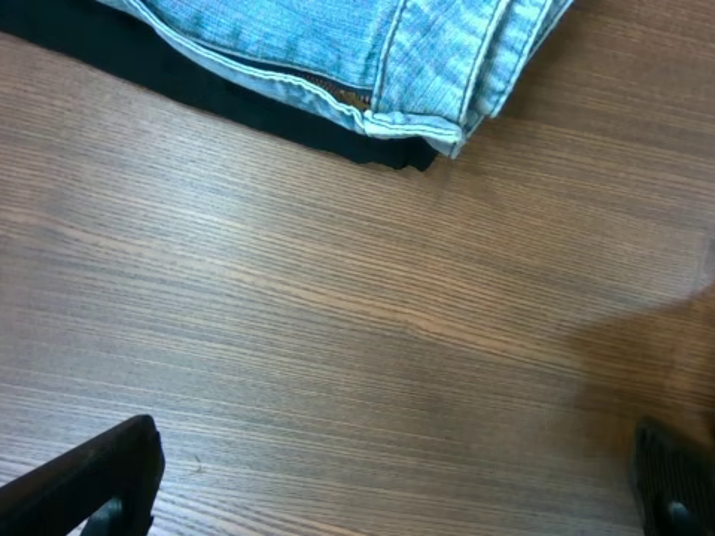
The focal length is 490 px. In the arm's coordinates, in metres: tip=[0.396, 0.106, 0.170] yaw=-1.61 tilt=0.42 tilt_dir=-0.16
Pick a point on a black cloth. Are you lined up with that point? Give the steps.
Black cloth: pixel (81, 29)
Spot straight below the gripper: (378, 317)
Offset right in the picture ≈ -0.153 m
Offset up in the picture ≈ 0.149 m
Picture right, in the arm's axes = (cos(yaw), sin(yaw)) = (cos(-1.61), sin(-1.61)) = (-0.039, -0.999)
Picture up, in the arm's axes = (-sin(yaw), cos(yaw)) = (0.999, -0.039)
Move = offset right · picture right + offset up · picture up = -0.153 · (-0.039, -0.999) + 0.149 · (0.999, -0.039) = (0.155, 0.147) m
Target = tip + move = (0.396, 0.106) + (0.155, 0.147) = (0.551, 0.253) m
Distance to move = √(0.155² + 0.147²) = 0.214 m
Lined up (within 0.02 m)? 0.214 ≥ 0.02, so no
